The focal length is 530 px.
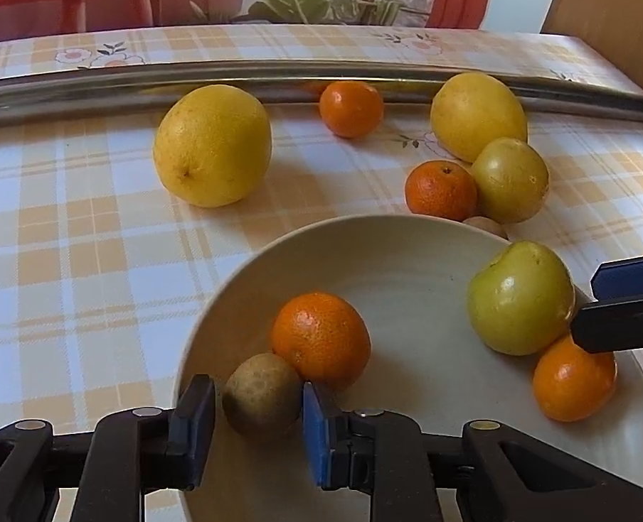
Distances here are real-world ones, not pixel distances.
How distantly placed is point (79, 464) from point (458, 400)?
0.155 metres

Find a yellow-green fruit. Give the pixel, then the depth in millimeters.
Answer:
[517, 296], 199 millimeters

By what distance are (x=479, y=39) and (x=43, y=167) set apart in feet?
1.463

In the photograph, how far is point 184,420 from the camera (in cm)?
10.7

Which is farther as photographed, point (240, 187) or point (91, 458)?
point (240, 187)

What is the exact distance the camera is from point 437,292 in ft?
0.769

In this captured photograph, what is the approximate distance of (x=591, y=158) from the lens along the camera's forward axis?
1.231 ft

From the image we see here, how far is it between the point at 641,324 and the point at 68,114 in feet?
0.973

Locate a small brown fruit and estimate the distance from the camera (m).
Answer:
(261, 396), 0.150 m

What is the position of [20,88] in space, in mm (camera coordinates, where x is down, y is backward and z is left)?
(-98, -253, 166)

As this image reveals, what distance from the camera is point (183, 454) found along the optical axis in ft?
0.319

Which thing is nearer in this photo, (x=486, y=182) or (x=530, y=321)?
(x=530, y=321)

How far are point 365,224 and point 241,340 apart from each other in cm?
7.7

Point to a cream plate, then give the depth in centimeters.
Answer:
(407, 265), 23.5 centimeters

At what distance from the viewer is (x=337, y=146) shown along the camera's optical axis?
31.0cm

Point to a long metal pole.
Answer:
[190, 79]

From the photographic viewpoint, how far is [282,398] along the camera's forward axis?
15.2 cm

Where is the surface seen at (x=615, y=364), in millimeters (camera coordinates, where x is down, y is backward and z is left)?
(42, -194, -123)

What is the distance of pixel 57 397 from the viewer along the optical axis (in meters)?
0.172

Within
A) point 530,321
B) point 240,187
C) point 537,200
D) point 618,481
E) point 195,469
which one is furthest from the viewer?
point 537,200

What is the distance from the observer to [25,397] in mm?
168
